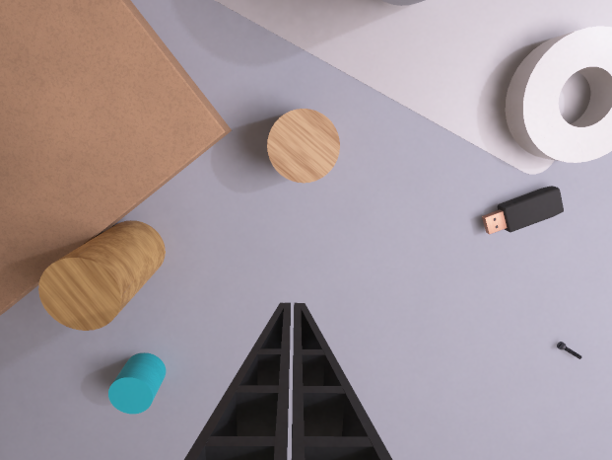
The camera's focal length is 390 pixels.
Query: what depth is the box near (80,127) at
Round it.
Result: approximately 21 cm
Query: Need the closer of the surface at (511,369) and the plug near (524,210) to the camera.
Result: the plug near (524,210)
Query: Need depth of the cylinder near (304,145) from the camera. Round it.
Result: approximately 20 cm
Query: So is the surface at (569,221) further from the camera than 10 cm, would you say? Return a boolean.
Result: true
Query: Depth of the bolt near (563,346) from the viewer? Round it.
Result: approximately 28 cm
